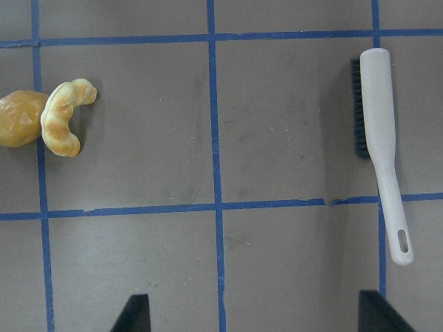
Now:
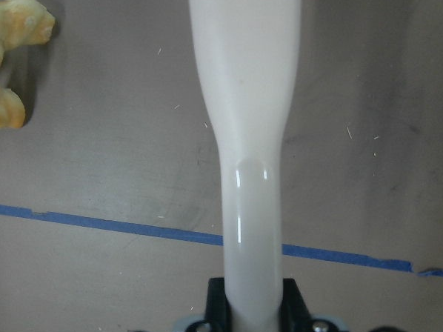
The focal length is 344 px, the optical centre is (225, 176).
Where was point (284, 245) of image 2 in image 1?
[250, 202]
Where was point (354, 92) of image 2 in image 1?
[270, 107]
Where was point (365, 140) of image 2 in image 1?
[281, 132]
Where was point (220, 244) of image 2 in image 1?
[210, 209]
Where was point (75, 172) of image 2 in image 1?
[113, 179]
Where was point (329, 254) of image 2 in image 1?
[276, 203]
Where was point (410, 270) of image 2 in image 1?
[323, 203]
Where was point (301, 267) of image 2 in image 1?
[262, 215]
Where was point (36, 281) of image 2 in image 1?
[88, 262]
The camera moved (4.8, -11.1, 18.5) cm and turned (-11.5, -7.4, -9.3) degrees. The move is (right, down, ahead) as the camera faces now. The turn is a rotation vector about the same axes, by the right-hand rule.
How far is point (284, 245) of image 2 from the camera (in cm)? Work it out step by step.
In image 1: (250, 202)
Lens distortion: small
With the camera's turn undone = (250, 202) rotated by (11.5, 7.4, 9.3) degrees = (296, 140)
Disparity in y = 140 - 245 = -105 px
Pixels from centre = 140 - 176 = -36 px
Depth = (focal length * move down - pixels from centre * move ahead) / disparity = (344 * (-11.1) - (-36) * 18.5) / (-105) = (-3818.4 - (-666)) / (-105) = -3152.4 / (-105) = 30.0 cm
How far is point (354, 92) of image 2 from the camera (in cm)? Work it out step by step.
In image 1: (270, 107)
Lens distortion: small
With the camera's turn undone = (270, 107) rotated by (11.5, 7.4, 9.3) degrees = (338, 41)
Disparity in y = 41 - 92 = -51 px
Pixels from centre = 41 - 176 = -135 px
Depth = (focal length * move down - pixels from centre * move ahead) / disparity = (344 * (-11.1) - (-135) * 18.5) / (-51) = (-3818.4 - (-2497.5)) / (-51) = -1320.9 / (-51) = 25.9 cm
